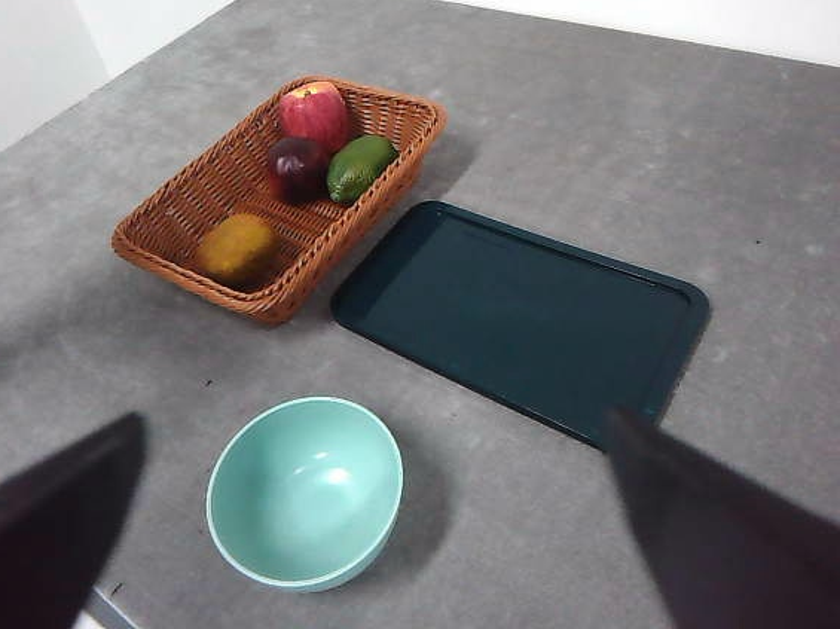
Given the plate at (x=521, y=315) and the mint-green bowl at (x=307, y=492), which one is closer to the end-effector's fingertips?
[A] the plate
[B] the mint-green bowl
[B]
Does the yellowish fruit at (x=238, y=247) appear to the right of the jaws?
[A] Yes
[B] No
[B]
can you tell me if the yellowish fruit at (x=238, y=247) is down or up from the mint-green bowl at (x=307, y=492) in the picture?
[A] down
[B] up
[B]
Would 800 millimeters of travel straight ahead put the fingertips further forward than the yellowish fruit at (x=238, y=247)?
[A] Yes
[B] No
[A]
